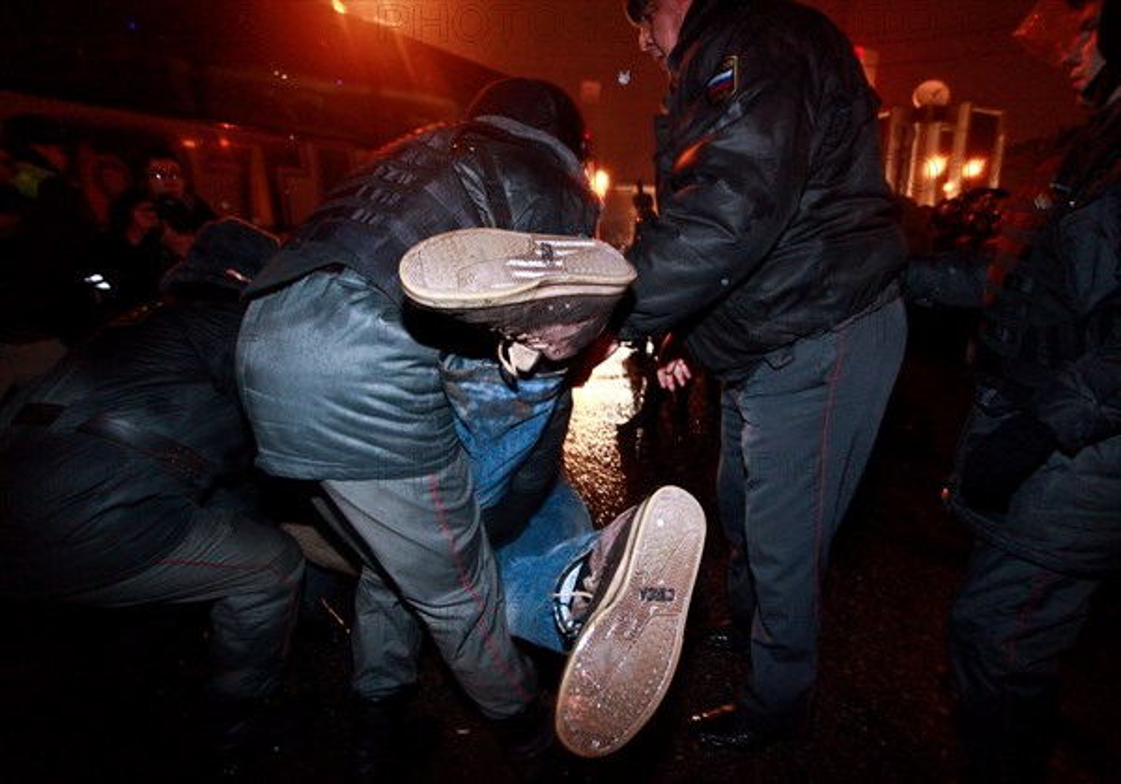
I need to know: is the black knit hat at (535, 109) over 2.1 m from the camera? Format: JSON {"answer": false}
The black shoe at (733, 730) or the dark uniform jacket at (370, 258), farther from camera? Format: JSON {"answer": "black shoe"}
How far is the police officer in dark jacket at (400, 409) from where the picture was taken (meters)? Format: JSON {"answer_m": 1.12}
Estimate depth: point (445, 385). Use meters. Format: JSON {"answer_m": 1.15}
